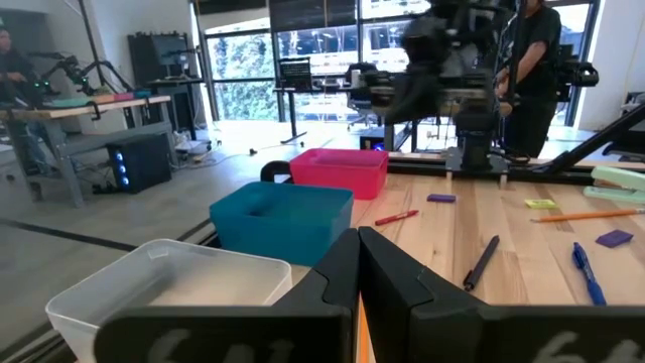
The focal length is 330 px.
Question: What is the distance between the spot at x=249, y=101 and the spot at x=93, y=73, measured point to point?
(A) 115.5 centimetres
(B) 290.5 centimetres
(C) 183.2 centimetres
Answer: (C)

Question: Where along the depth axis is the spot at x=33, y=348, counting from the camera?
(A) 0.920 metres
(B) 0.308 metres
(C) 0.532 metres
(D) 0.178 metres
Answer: (B)

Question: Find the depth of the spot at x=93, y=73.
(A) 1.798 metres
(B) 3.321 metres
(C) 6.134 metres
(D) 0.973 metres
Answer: (B)

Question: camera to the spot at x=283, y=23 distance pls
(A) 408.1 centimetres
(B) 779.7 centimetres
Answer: (A)

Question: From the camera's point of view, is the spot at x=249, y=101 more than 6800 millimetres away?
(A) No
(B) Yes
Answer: (A)

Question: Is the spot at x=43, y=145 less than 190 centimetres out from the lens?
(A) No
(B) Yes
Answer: (A)

